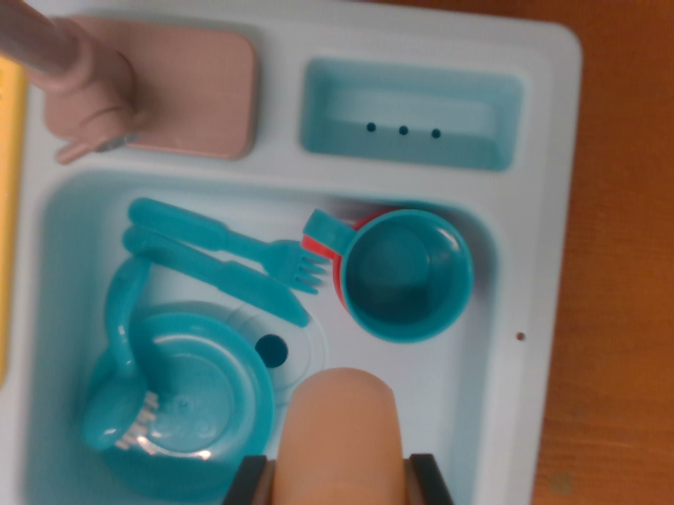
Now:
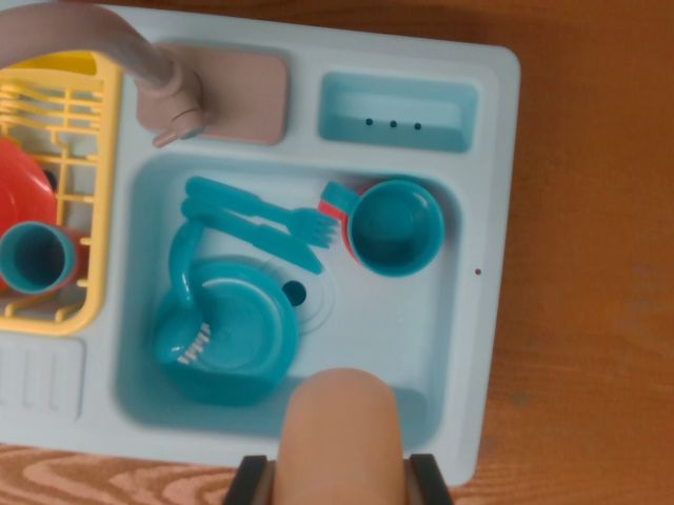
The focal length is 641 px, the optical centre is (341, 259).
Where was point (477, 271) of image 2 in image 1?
[519, 336]
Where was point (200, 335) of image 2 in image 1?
[143, 411]
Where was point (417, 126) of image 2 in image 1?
[435, 134]
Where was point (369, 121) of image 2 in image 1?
[370, 126]
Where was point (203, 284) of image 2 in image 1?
[152, 340]
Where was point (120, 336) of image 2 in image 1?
[28, 419]
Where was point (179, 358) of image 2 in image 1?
[116, 442]
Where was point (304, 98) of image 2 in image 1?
[281, 95]
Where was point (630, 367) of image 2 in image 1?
out of view
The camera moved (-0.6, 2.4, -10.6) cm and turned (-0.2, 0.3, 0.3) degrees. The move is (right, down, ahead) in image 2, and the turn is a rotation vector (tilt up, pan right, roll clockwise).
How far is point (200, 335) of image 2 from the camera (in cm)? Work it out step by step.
In image 1: (143, 411)
Lens distortion: small
Without the rotation = (143, 411) rotated by (0.2, -0.3, -0.3) degrees = (140, 410)
Disparity in y = 410 − 335 = 75 px
Pixels from centre = 410 − 259 = 151 px
Depth = (focal length × move down − pixels from centre × move ahead) ÷ disparity = (641 × 2.4 − 151 × (-10.6)) ÷ 75 = (1538.4 − (-1600.6)) ÷ 75 = 3139 ÷ 75 = 41.9 cm
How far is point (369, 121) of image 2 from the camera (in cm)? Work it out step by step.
In image 1: (370, 126)
Lens distortion: small
Without the rotation = (370, 126) rotated by (0.2, -0.3, -0.3) degrees = (366, 124)
Disparity in x = 366 − 369 = -3 px, too small to triangulate
Estimated depth ≈ 42.1 cm
